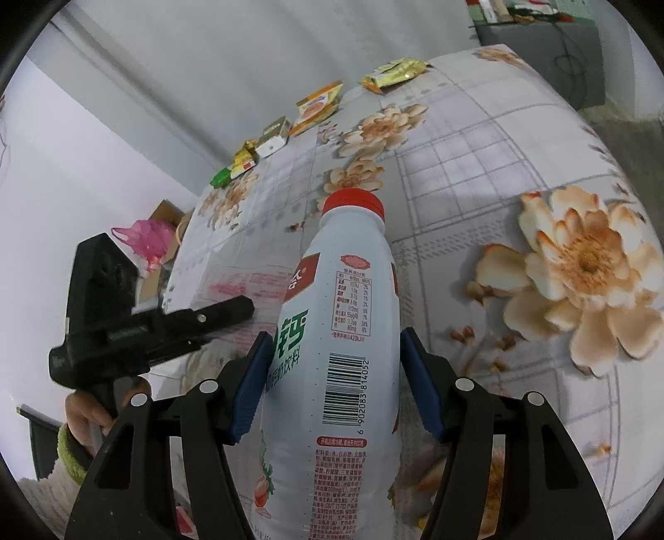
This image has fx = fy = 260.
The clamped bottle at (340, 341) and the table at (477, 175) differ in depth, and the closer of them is the clamped bottle.
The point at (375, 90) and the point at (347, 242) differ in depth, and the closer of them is the point at (347, 242).
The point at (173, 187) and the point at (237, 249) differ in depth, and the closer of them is the point at (237, 249).
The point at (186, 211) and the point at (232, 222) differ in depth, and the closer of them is the point at (232, 222).
